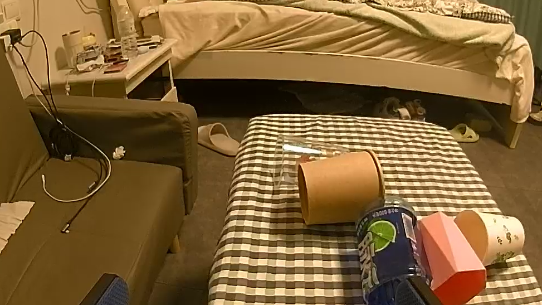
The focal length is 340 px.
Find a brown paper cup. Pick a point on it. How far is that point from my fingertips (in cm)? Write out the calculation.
Where the fingertips would meet: at (260, 272), depth ≈ 13.1 cm
Brown paper cup: at (337, 187), depth ≈ 37.0 cm
Ahead = object depth − fingertip depth = 37.0 − 13.1 = 23.9 cm
Right of the fingertips ≈ 8.4 cm
Down from the fingertips ≈ -3.0 cm
Distance = √(ahead² + right² + down²) = √(23.9² + 8.4² + (-3.0)²) = 25.5 cm
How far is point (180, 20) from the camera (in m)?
1.424
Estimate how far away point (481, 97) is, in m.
1.392
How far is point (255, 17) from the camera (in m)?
1.387
